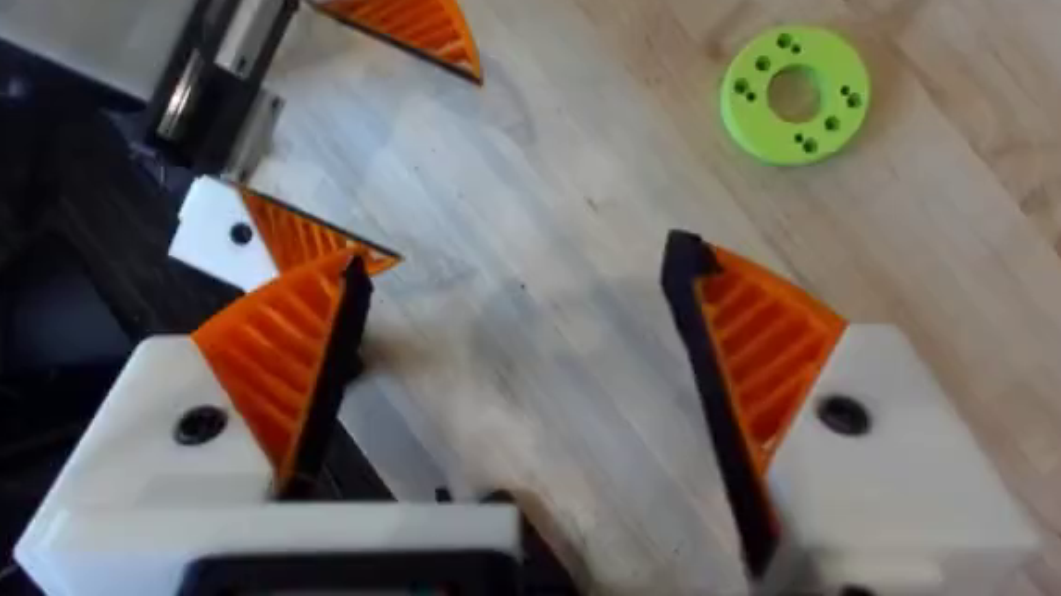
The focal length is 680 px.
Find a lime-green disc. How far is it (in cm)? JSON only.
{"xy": [787, 143], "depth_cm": 43.8}
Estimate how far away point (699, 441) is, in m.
0.456
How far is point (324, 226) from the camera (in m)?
0.309
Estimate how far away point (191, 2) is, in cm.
28.3
